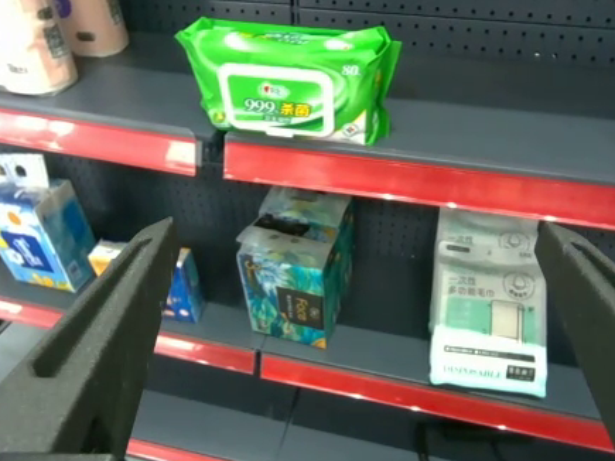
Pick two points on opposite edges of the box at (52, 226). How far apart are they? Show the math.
Physical size ≈ 15.8 cm
Opposite edges: (0, 256), (81, 210)
Apparent size = √((81 − 0)² + (256 − 210)²) = 93 px
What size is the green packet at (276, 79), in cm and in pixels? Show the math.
Physical size ≈ 18.7 cm
Opposite edges: (196, 75), (388, 86)
Apparent size = √((388 − 196)² + (86 − 75)²) = 192 px
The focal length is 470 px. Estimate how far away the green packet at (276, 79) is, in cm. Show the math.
Depth = focal length × physical size ÷ apparent size = 470 × 18.7 ÷ 192 = 45.8 cm
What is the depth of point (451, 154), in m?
0.457
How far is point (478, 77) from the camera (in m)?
0.610
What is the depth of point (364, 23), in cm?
65.1
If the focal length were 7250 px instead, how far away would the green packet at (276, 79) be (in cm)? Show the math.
Depth = focal length × physical size ÷ apparent size = 7250 × 18.7 ÷ 192 = 706.1 cm
